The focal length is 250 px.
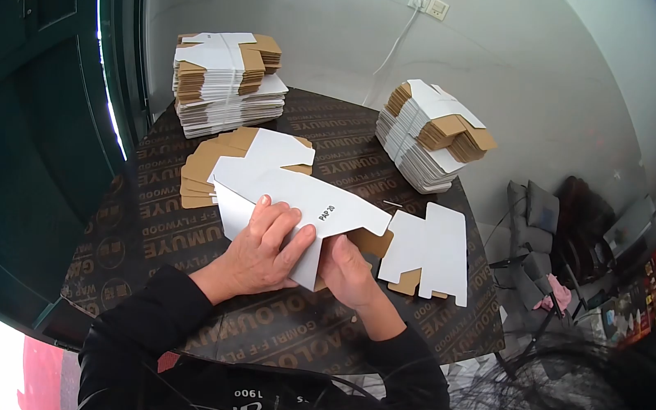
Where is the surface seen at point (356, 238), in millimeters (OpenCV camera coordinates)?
(40, 47, 351)

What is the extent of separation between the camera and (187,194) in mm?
426

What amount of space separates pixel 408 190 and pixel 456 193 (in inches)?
7.35

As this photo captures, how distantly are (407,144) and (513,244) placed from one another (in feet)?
4.226

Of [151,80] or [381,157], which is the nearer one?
[381,157]

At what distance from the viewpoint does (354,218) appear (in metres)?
0.293

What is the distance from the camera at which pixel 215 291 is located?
288 millimetres

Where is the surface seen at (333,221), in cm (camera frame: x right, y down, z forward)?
(0.6, 1.8, 28.5)

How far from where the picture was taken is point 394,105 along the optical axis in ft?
1.977

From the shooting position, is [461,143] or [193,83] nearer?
[193,83]

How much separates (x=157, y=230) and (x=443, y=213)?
62.0cm

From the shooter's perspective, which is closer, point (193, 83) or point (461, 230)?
point (193, 83)

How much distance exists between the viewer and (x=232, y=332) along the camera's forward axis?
321mm

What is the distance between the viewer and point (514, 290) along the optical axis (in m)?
1.206

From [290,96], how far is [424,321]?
71.6cm

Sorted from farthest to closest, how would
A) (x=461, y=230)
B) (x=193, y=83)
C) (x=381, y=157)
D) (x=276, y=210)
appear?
1. (x=381, y=157)
2. (x=461, y=230)
3. (x=193, y=83)
4. (x=276, y=210)

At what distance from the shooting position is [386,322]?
11.69 inches

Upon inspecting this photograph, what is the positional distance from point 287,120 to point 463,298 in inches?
24.04

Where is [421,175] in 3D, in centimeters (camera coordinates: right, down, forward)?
(23.0, -7.2, 59.2)

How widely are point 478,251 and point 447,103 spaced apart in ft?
1.292

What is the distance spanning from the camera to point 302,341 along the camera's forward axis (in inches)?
13.70

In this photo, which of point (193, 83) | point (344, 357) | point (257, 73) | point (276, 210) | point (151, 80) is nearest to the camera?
point (276, 210)

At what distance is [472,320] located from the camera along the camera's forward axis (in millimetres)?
446
